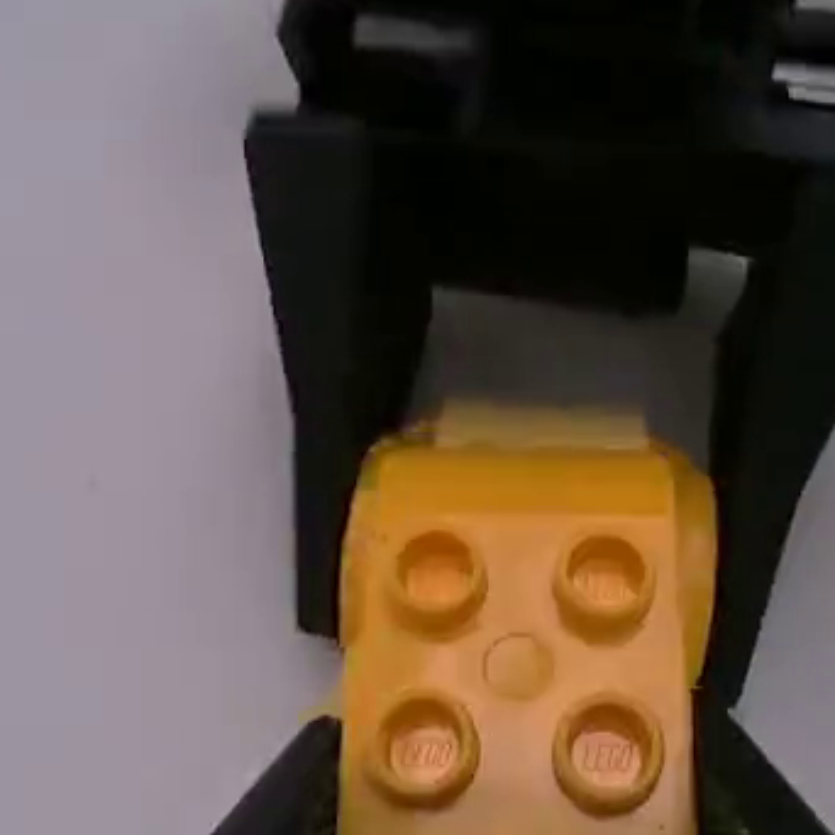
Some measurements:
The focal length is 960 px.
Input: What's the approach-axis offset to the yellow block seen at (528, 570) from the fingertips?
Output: 0.3in
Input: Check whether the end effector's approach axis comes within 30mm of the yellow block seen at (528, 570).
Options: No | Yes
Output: Yes
